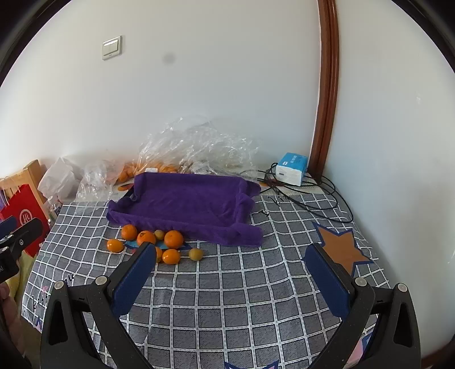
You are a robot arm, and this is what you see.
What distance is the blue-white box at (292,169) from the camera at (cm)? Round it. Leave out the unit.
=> 53
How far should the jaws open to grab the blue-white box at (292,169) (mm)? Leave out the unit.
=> 96
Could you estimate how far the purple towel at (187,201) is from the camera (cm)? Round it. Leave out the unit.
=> 47
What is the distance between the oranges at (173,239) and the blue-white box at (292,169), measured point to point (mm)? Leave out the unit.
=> 402
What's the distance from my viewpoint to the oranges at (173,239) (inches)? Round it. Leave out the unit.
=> 13
